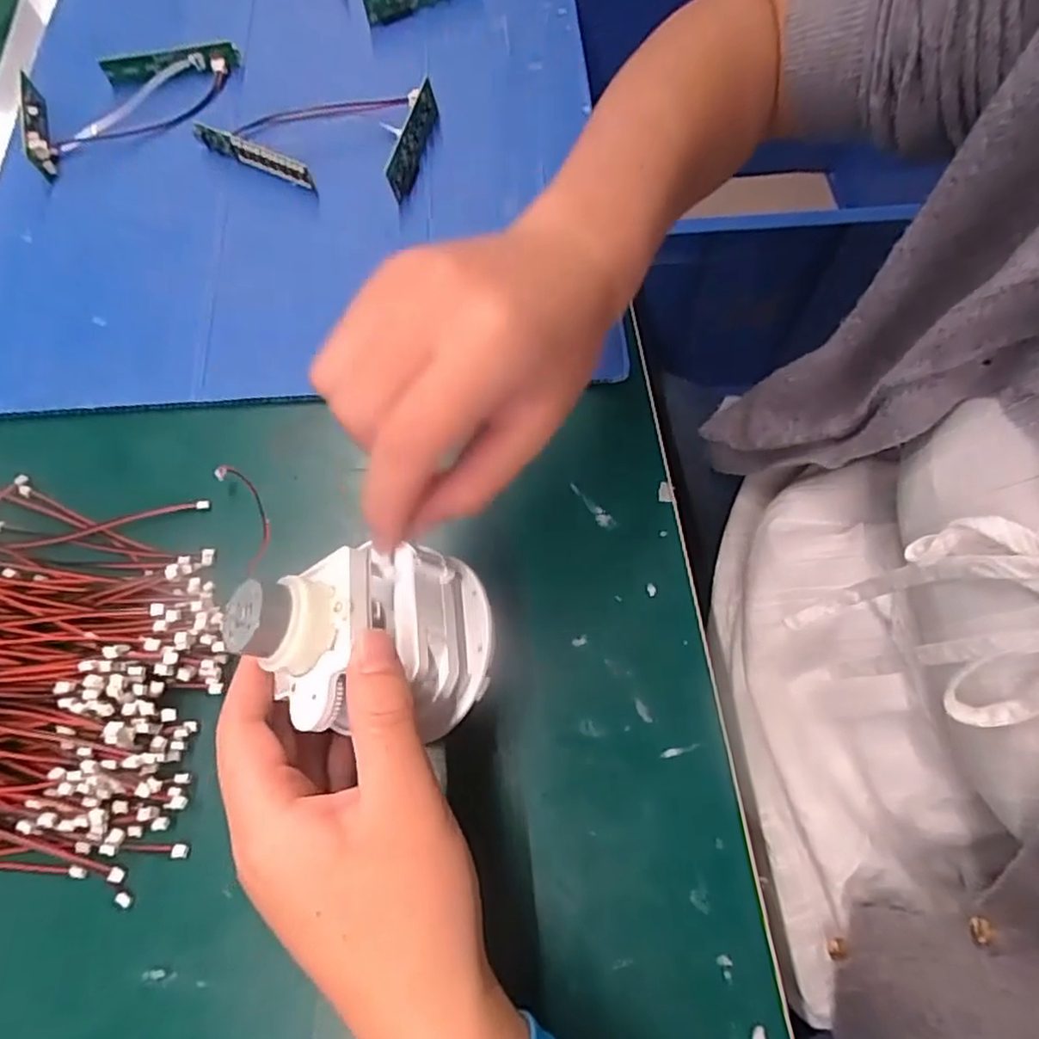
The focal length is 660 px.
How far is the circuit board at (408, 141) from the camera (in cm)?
39.1
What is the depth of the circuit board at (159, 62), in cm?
42.3
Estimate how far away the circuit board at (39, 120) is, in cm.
40.1
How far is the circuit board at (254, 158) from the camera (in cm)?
39.0
